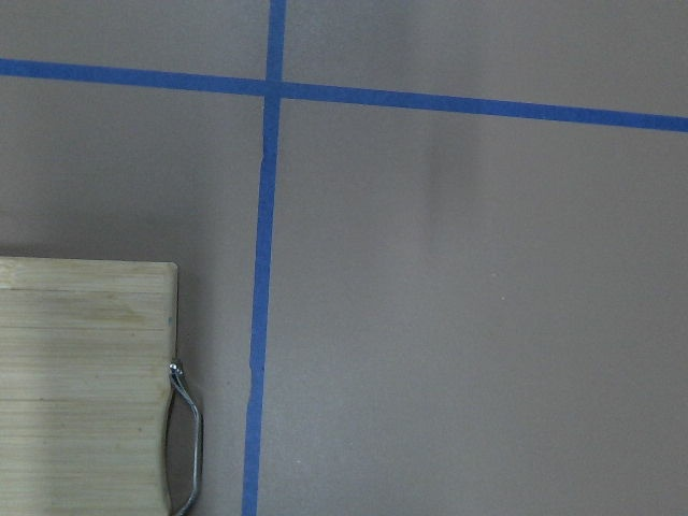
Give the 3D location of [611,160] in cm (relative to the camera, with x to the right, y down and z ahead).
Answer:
(18.9, -6.8, 35.2)

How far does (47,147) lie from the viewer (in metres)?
0.315

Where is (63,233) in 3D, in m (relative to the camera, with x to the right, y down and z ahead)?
(-0.180, -0.015, 0.318)

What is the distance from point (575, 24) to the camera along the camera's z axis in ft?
1.132

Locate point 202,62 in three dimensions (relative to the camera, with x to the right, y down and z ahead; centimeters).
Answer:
(-9.2, -12.5, 32.2)

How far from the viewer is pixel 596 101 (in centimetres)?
34.9

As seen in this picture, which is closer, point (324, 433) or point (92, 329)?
point (92, 329)

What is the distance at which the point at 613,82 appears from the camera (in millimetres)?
350

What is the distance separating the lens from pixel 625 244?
35.6cm

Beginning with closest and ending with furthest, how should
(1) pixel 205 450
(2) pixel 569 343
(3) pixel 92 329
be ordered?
(3) pixel 92 329 → (1) pixel 205 450 → (2) pixel 569 343

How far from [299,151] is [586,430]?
28.6 cm

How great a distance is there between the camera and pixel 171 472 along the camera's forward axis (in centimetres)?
33.0

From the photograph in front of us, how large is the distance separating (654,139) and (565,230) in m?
0.092

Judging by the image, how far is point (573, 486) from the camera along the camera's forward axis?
36.1 cm

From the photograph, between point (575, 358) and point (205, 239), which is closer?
point (205, 239)

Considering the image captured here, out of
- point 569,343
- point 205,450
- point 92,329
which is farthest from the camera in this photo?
point 569,343

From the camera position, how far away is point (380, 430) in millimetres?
345

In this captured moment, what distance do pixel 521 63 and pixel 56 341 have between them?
35.3cm

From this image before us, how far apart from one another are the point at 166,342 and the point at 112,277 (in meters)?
0.051

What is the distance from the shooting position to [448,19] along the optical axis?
33.6 cm

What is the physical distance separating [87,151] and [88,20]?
0.269 feet

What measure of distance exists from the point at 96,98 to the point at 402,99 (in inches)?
7.81
